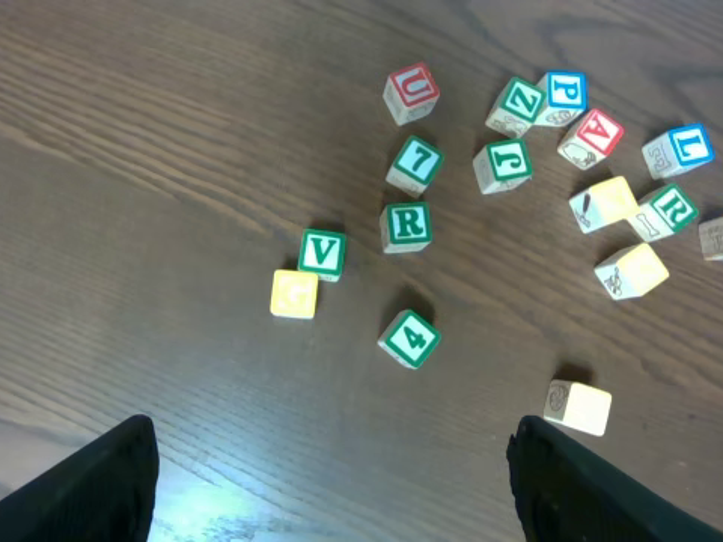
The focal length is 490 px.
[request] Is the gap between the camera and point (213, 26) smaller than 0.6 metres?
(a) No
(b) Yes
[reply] b
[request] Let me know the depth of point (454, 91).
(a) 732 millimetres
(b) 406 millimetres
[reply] b
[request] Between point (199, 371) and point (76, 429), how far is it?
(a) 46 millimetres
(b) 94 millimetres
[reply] b
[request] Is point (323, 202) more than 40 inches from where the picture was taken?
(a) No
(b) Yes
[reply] a
